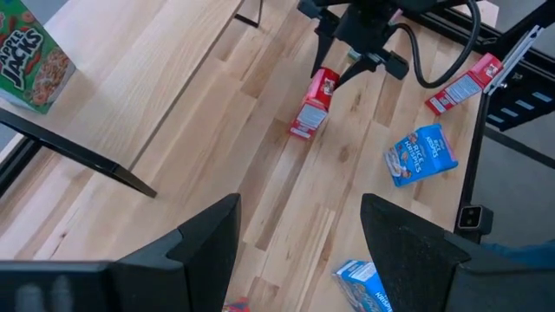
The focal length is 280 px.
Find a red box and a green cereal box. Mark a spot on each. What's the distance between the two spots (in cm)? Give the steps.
Red box: pixel (471, 83), depth ≈ 50.8 cm
Green cereal box: pixel (37, 68), depth ≈ 29.7 cm
Offset in the image plane ≈ 61.0 cm
Depth offset = 50.8 - 29.7 = 21.1 cm
Total distance = √(offset in the image plane² + depth offset²) = √(61.0² + 21.1²) = 64.5 cm
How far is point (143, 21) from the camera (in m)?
0.387
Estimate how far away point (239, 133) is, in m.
0.521
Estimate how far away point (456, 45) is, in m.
0.680
